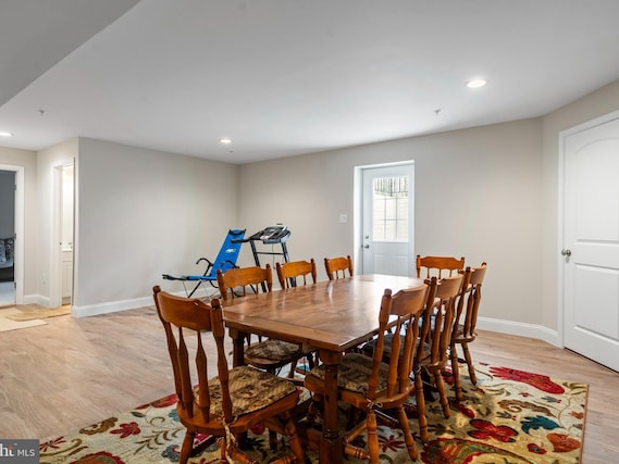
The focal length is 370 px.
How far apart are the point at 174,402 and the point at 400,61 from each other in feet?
9.21

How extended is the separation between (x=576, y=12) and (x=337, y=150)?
3.62 metres

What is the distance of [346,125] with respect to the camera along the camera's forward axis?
13.8 ft

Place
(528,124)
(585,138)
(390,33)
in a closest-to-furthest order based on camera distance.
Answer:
(390,33) → (585,138) → (528,124)

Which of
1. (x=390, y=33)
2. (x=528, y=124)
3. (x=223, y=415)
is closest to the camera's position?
(x=223, y=415)

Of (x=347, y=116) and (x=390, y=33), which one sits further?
(x=347, y=116)

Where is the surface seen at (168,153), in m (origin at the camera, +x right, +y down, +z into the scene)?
(-2.22, -1.23, 5.76)

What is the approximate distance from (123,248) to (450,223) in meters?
4.42

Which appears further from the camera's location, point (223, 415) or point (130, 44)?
point (130, 44)

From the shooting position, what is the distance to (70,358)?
332 cm

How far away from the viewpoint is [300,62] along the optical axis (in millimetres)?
2629

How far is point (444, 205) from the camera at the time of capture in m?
4.45

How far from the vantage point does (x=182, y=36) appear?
7.39 ft

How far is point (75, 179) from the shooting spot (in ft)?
15.8

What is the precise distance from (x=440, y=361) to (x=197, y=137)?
405cm

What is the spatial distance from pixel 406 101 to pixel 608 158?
176 cm

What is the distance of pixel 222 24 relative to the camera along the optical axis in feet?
6.98

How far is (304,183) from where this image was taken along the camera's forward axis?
232 inches

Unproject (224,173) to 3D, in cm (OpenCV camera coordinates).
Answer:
(-153, -106, 662)

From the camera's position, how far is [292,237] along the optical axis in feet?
19.9

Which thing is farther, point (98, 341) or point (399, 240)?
point (399, 240)

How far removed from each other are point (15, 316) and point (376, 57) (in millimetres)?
5464

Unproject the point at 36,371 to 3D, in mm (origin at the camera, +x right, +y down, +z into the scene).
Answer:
(-2234, 1139, 3016)
